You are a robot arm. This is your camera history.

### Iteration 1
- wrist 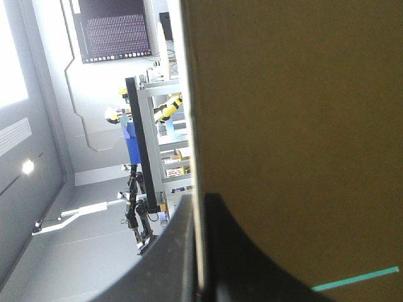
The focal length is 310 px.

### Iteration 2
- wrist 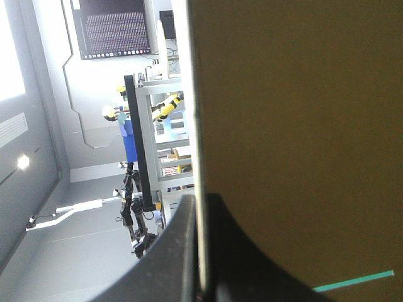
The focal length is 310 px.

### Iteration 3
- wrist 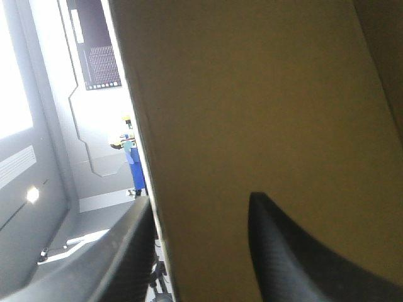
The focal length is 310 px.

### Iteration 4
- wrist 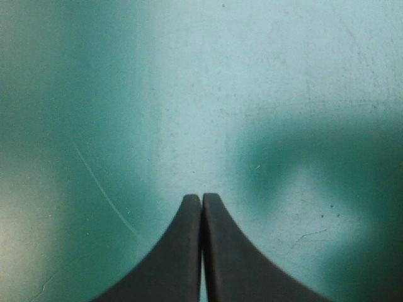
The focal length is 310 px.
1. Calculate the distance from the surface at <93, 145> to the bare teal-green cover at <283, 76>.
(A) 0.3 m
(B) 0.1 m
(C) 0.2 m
C
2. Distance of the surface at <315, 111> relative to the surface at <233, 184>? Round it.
0.1 m.
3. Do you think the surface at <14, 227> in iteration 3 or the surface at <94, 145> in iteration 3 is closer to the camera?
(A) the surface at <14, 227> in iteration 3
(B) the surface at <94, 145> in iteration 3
A
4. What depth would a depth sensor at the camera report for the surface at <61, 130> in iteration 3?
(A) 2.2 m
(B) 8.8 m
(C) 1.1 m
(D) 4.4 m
D
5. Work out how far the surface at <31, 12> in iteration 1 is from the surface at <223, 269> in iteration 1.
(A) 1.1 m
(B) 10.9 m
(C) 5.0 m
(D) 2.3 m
C
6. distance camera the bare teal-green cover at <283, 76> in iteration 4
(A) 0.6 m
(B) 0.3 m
B
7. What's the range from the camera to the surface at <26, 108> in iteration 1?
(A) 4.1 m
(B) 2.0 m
A
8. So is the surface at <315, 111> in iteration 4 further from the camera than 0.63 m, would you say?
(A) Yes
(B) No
B
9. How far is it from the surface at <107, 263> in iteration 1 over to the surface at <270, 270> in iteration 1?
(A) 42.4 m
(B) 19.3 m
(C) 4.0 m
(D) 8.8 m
C
